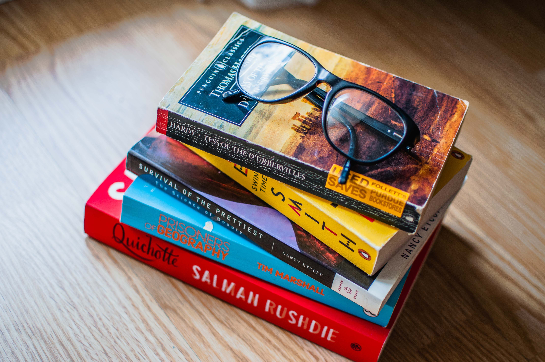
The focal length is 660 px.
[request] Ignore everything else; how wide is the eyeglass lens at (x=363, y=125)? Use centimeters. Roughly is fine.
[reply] Just about 5 cm.
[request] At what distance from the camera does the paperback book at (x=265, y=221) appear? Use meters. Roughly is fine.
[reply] Maybe 0.42 m.
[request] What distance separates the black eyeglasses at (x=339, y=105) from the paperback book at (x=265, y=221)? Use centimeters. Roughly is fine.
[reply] Roughly 9 cm.
